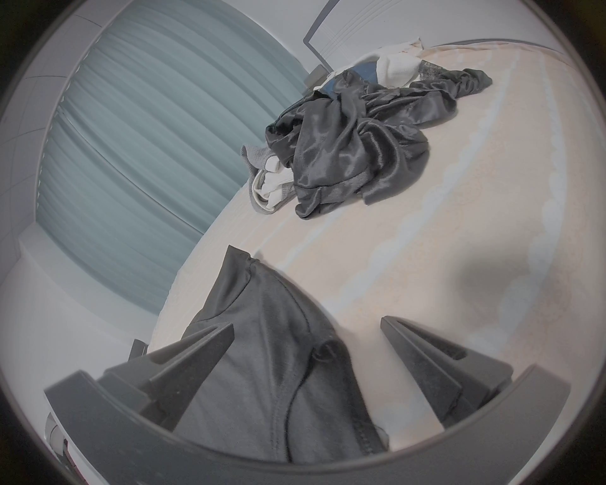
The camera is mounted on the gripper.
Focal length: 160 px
**Question:** How far does the camera sit from point (249,314), in centimetres?
**Answer:** 14.6 cm.

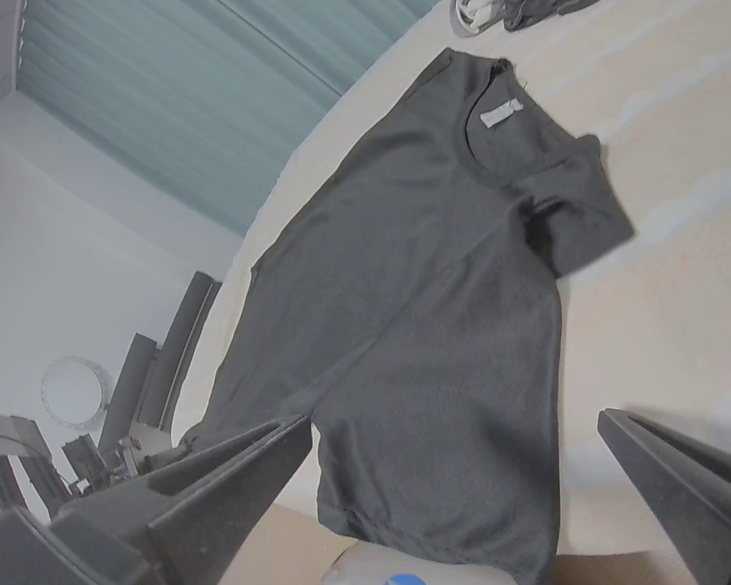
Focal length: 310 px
**Question:** How far does the camera sit from point (193,85), in centimetres?
**Answer:** 160.4 cm.

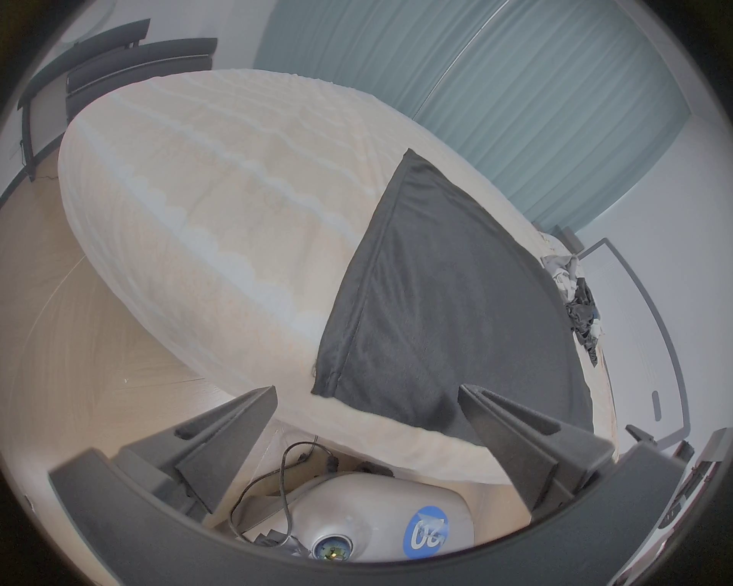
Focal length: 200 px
**Question:** How far does the camera sit from point (526,306), in centimetres?
**Answer:** 25.0 cm.

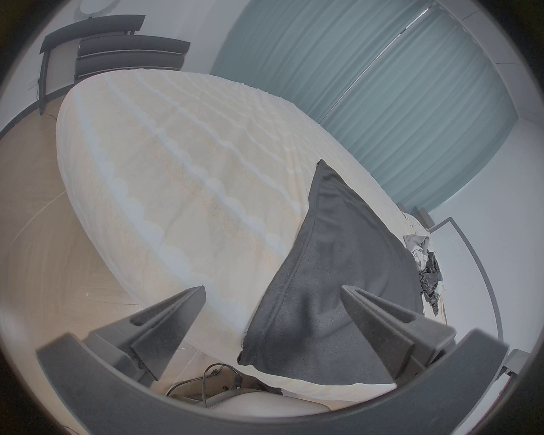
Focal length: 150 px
**Question:** How far does the camera sit from point (391,157), in centimetres?
**Answer:** 120.7 cm.

